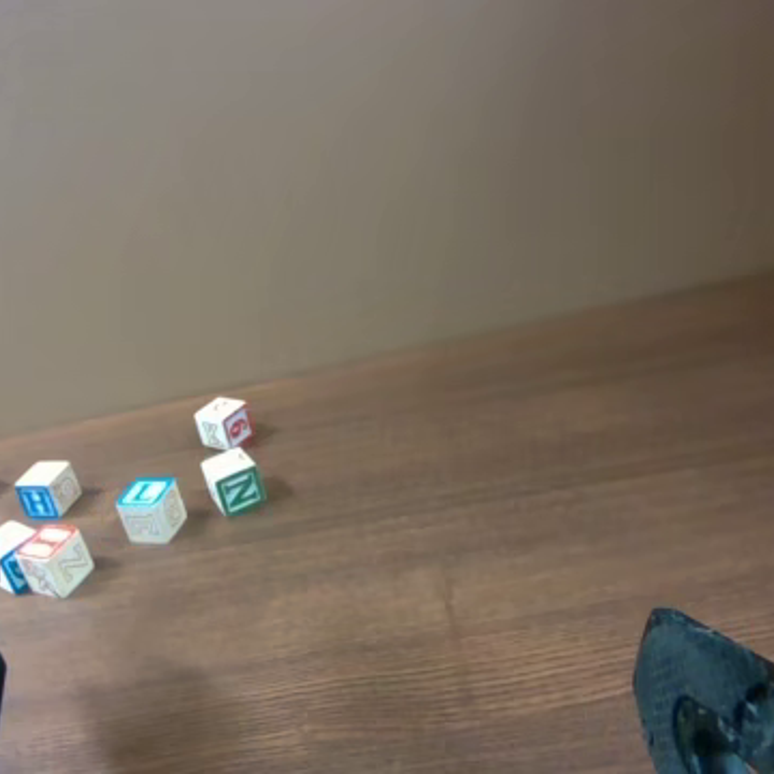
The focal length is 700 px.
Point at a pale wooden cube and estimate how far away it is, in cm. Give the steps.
Location: (224, 418)
Opposite edges: (198, 430), (248, 416)
Span in the image = sqrt((248 - 198)^2 + (430 - 416)^2) = 52 px
Physical span: about 4.0 cm
Depth = focal length * physical span / span in the image = 700 * 4.0 / 52 = 53.8 cm
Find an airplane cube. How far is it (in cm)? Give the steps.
Location: (151, 512)
Opposite edges: (141, 481), (162, 542)
Span in the image = sqrt((162 - 141)^2 + (542 - 481)^2) = 65 px
Physical span: about 4.1 cm
Depth = focal length * physical span / span in the image = 700 * 4.1 / 65 = 44.2 cm
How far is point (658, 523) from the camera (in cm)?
36.6
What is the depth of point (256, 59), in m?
0.538
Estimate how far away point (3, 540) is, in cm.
43.2
